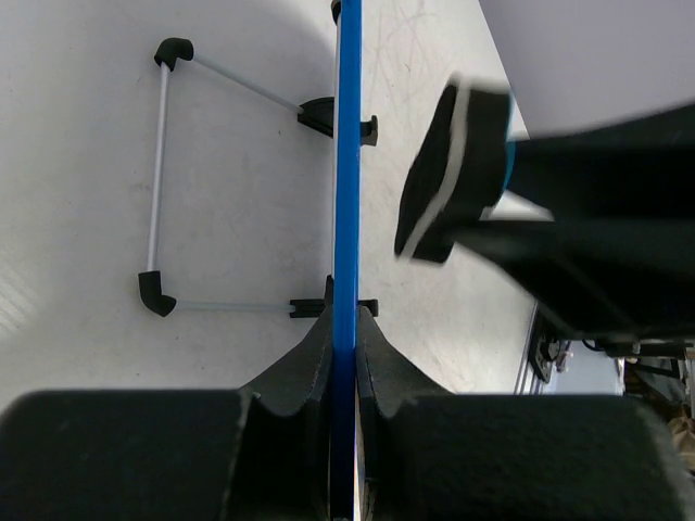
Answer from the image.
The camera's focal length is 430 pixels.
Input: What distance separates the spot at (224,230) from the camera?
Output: approximately 26.9 centimetres
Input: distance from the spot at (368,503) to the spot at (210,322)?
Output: approximately 20.3 centimetres
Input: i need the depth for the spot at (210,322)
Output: approximately 25.6 centimetres
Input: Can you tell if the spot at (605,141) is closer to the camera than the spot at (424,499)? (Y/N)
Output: N
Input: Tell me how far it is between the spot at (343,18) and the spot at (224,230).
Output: approximately 17.4 centimetres
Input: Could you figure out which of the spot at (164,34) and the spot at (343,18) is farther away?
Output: the spot at (164,34)
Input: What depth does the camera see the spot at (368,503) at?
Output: approximately 7.2 centimetres
